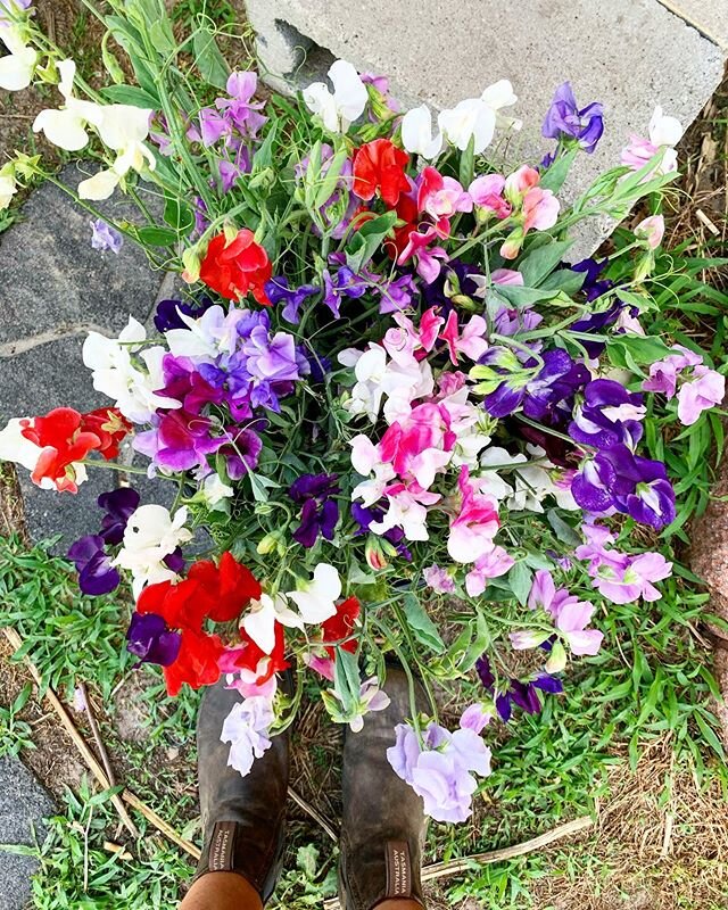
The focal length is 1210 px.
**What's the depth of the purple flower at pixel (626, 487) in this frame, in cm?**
Around 65.0 cm.

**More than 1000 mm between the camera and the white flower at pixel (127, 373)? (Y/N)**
N.

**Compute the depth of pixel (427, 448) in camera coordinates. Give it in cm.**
Around 63.2 cm.

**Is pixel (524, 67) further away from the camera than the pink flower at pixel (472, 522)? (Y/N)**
Y.

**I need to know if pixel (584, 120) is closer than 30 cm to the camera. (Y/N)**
N.

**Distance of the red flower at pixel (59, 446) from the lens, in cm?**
Around 64.0 cm.

